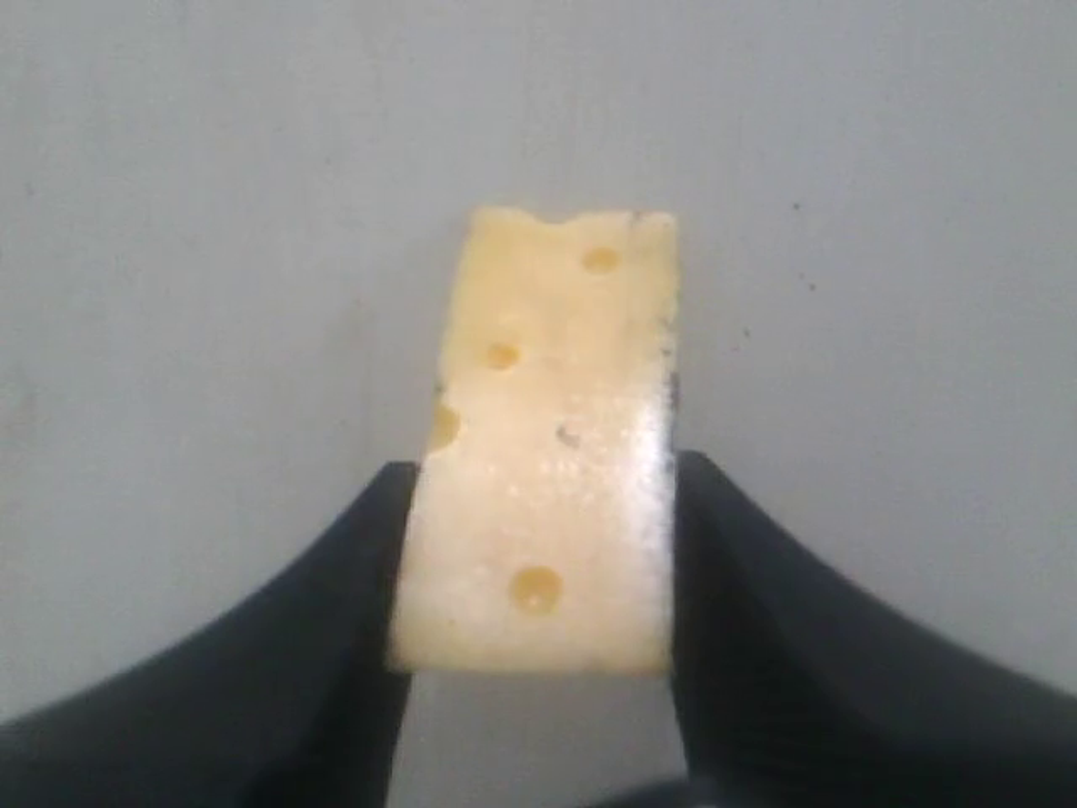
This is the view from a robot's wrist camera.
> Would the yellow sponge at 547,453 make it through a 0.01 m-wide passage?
No.
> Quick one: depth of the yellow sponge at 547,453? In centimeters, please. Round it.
11
